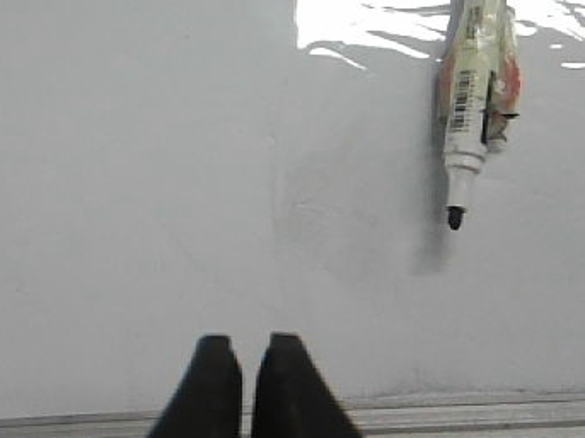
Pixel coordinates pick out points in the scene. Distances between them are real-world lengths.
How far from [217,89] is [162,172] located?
0.129 feet

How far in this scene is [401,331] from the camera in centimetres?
29.9

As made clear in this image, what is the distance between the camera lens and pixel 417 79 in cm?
32.5

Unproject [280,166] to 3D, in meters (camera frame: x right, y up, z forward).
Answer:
(-0.004, 0.020, 0.313)

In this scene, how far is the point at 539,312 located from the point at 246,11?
6.21 inches

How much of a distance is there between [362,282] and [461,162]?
0.054 m

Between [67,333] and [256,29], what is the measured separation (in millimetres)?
136

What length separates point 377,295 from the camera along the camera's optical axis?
30.2cm

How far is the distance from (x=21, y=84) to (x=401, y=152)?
148 mm

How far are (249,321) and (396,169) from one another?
0.257ft

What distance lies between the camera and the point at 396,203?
31.1cm

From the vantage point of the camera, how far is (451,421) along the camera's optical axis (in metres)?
0.292

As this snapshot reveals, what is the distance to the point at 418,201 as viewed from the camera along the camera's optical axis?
31.2 centimetres

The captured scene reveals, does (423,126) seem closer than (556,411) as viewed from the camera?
No

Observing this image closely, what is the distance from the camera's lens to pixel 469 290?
30.4 centimetres

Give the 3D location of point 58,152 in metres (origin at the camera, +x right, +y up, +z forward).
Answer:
(-0.088, 0.025, 0.310)

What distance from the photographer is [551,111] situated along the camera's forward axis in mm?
324

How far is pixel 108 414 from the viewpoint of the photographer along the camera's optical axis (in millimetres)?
286

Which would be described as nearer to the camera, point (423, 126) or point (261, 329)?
point (261, 329)

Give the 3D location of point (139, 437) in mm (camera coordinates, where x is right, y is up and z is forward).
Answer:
(-51, -71, 281)

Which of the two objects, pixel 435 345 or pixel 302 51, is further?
pixel 302 51
